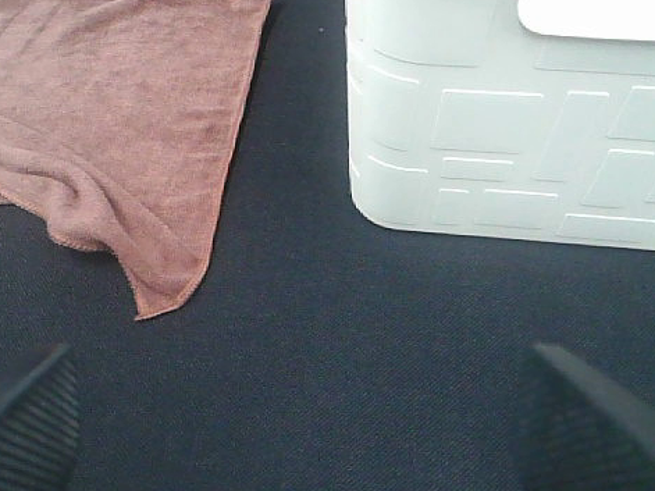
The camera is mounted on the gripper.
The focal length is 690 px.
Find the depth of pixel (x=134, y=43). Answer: 556 millimetres
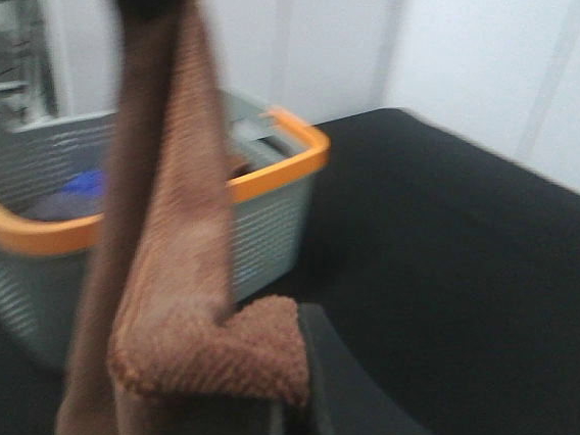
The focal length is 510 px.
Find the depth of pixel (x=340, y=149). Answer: 863 millimetres
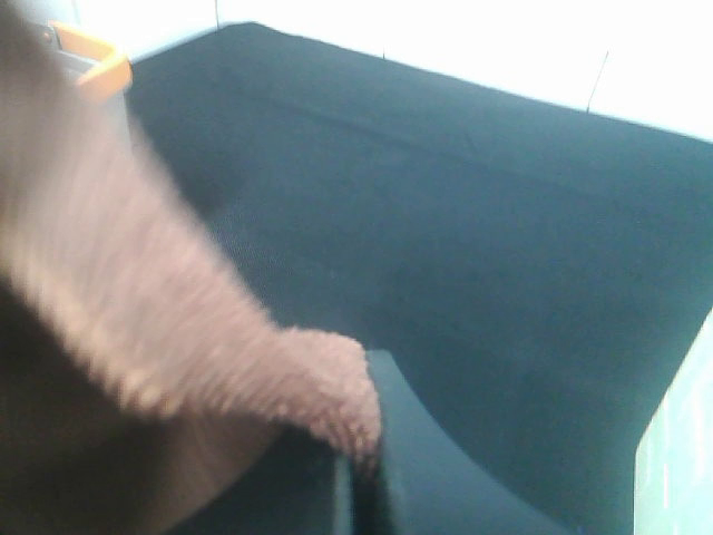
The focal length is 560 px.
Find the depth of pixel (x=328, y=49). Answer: 1019 millimetres
